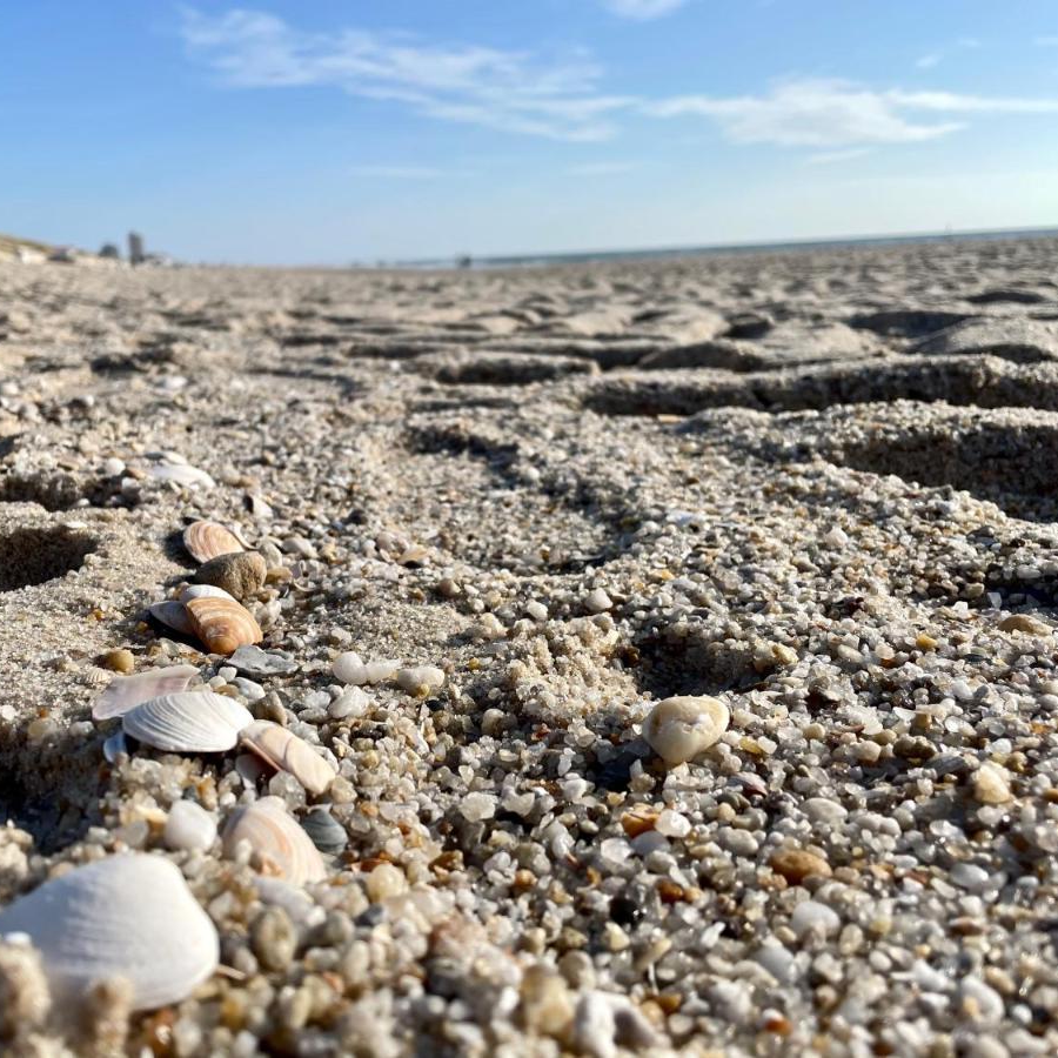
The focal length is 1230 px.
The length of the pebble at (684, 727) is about 0.01 metres.
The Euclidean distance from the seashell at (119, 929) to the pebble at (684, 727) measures 0.07 metres.
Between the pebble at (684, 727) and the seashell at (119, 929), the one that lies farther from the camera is the pebble.
